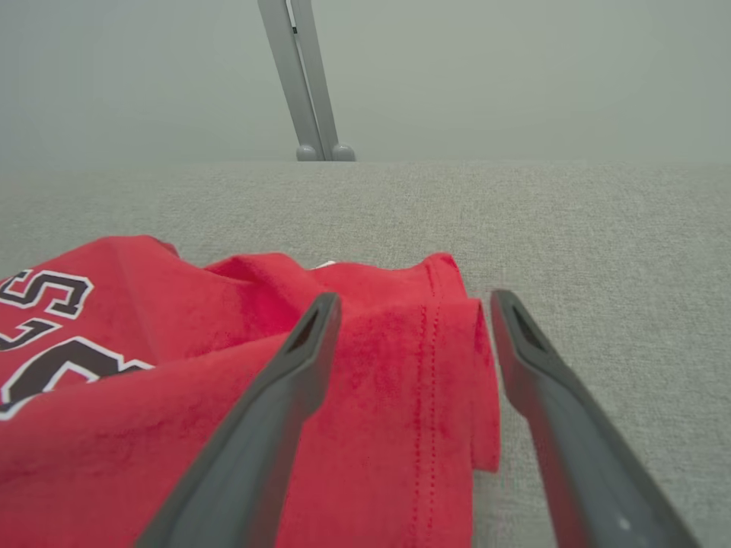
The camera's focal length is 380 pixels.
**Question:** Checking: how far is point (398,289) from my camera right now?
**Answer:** Roughly 19.0 cm.

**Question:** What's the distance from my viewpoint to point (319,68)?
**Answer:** I'd estimate 58.9 cm.

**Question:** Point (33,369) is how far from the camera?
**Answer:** The depth is 17.6 cm.

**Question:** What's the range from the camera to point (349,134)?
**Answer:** Close to 65.0 cm.

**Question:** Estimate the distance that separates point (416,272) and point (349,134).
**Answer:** Around 50.7 cm, point to point.

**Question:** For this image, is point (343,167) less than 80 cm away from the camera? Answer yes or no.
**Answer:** Yes

